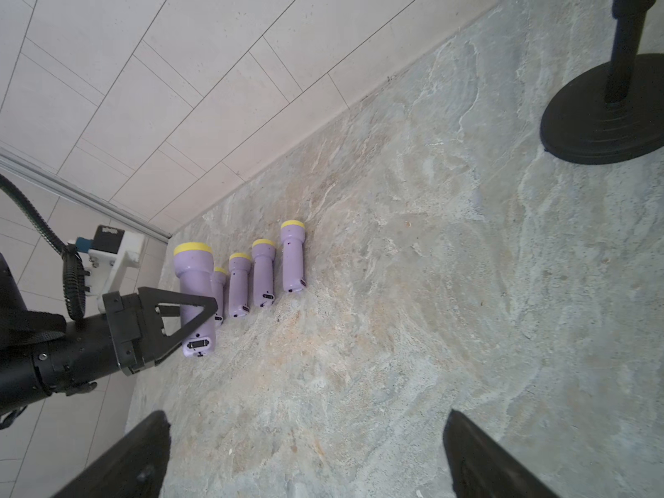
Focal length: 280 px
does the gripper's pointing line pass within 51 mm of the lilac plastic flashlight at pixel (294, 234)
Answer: Nope
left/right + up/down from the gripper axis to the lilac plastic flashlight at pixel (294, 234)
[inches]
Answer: Left 0.8 in, down 3.8 in
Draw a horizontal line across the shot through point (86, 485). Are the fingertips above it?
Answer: Yep
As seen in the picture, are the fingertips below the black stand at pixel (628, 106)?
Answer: Yep
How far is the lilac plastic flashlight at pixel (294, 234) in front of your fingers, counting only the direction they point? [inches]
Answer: 16.5 in
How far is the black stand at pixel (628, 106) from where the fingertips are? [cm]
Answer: 42.6 cm
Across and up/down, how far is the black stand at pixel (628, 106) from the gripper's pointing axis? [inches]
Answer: Right 12.8 in, up 3.7 in
